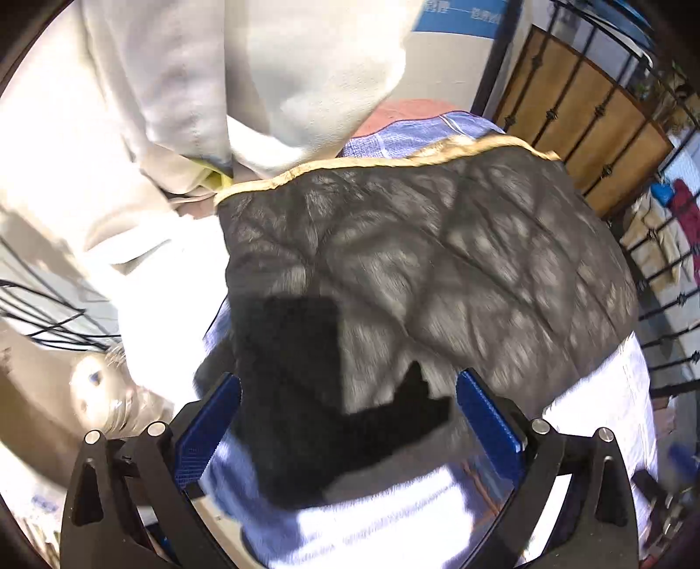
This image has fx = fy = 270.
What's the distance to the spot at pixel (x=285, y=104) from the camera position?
145 mm.

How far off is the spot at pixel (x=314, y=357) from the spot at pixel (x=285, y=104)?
163 mm.

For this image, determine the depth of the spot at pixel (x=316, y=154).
203 mm.

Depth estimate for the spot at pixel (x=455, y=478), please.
211 mm.

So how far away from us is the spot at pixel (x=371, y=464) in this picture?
135 mm.

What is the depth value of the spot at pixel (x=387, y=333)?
151 mm.

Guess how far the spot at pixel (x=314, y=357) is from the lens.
147 mm.

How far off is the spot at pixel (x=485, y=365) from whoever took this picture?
151 mm.

